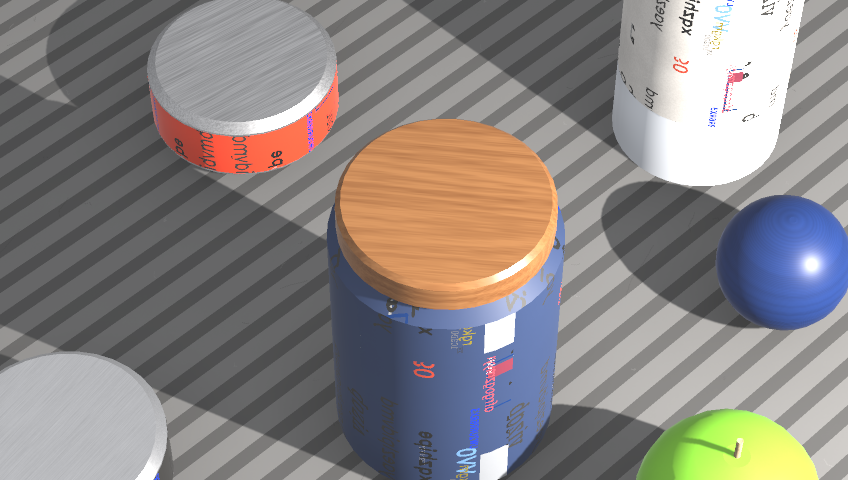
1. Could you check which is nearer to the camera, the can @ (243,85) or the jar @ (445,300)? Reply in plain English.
Looks like the jar.
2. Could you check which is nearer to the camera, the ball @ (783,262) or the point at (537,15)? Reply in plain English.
Looks like the ball @ (783,262).
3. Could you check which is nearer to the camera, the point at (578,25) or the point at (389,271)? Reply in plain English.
Looks like the point at (389,271).
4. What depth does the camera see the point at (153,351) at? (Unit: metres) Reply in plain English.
0.915 metres, roughly.
